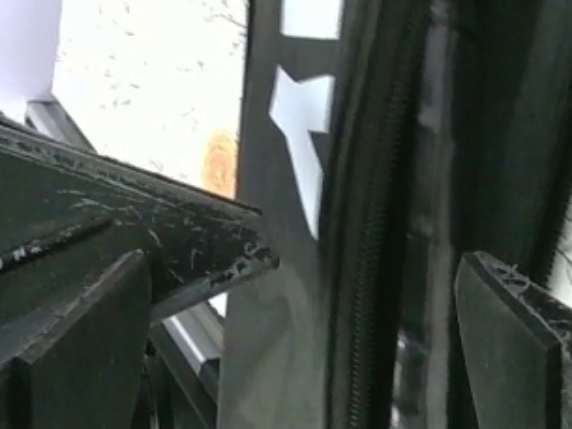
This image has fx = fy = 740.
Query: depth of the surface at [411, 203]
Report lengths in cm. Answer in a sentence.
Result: The camera's distance to the surface at [411, 203] comes out to 17.9 centimeters.
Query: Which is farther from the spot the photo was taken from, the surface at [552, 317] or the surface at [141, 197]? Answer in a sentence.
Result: Of the surface at [552, 317] and the surface at [141, 197], the more remote from the camera is the surface at [141, 197].
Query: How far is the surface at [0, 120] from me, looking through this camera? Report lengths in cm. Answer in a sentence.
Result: Measured from the camera, the surface at [0, 120] is 18.3 centimeters away.
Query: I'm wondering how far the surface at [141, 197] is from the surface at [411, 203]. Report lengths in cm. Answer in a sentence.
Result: Taking depth into account, the surface at [411, 203] and the surface at [141, 197] are 6.6 centimeters apart.
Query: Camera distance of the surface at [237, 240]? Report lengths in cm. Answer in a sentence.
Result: Measured from the camera, the surface at [237, 240] is 15.4 centimeters away.
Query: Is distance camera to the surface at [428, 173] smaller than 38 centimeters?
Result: yes
